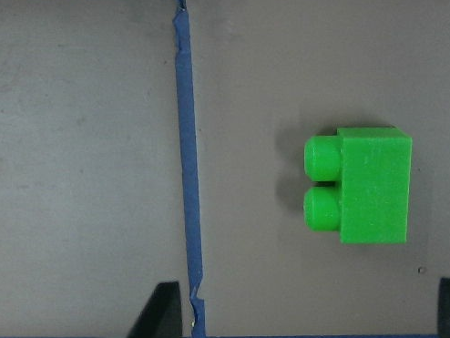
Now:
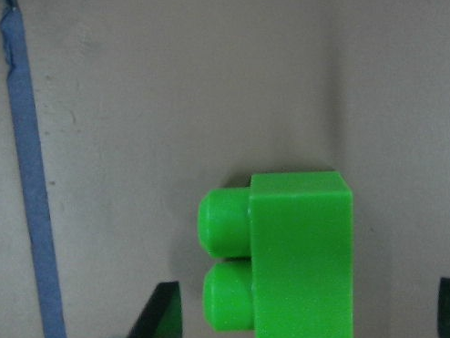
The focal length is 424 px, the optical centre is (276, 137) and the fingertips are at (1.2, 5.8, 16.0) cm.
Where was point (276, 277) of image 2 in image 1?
[357, 195]
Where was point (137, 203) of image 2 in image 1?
[256, 144]
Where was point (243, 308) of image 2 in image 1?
[334, 215]
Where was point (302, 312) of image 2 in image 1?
[374, 219]
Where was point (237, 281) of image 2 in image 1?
[329, 197]
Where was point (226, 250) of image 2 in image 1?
[324, 177]
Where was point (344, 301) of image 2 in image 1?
[402, 213]
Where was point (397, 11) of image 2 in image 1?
[446, 17]
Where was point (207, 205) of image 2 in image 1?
[312, 146]
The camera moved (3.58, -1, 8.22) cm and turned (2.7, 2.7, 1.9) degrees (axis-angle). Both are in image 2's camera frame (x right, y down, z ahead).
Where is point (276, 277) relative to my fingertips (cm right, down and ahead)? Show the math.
In image 1: (357, 195)
Lens distortion: small
Corrected for the turn = (357, 195) rotated by (-2.7, -2.7, -1.9) degrees = (339, 213)
Disparity in y = 213 - 277 = -64 px
Pixels from centre = 213 - 137 = 76 px
Depth = (focal length * move down - pixels from centre * move ahead) / disparity = (424 * (-1) - 76 * 8.22) / (-64) = (-424 - 624.72) / (-64) = -1048.72 / (-64) = 16.4 cm
Right of the camera = (x - centre x) * depth / focal length = (276 - 276) * 16.4 / 424 = 0.0 cm
Down from the camera = (y - centre y) * depth / focal length = (277 - 137) * 16.4 / 424 = 5.4 cm
Offset = (right, down, depth) - fingertips = (0.0, 5.4, 16.4) - (1.2, 5.8, 16.0) = (-1.2, -0.4, 0.4) cm
Between the fingers? yes
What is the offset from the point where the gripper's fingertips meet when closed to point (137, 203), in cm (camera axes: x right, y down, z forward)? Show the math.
In image 1: (256, 144)
Lens distortion: small
Corrected for the turn = (256, 144) rotated by (-2.7, -2.7, -1.9) degrees = (236, 165)
Disparity in x = 236 - 137 = 99 px
Pixels from centre = 236 - 276 = -40 px
Depth = (focal length * move right - pixels from centre * move ahead) / disparity = (424 * 3.58 - (-40) * 8.22) / 99 = (1517.92 - (-328.8)) / 99 = 1846.72 / 99 = 18.7 cm
Right of the camera = (x - centre x) * depth / focal length = (137 - 276) * 18.7 / 424 = -6.1 cm
Down from the camera = (y - centre y) * depth / focal length = (203 - 137) * 18.7 / 424 = 2.9 cm
Offset = (right, down, depth) - fingertips = (-6.1, 2.9, 18.7) - (1.2, 5.8, 16.0) = (-7.3, -2.9, 2.7) cm
Between the fingers? no
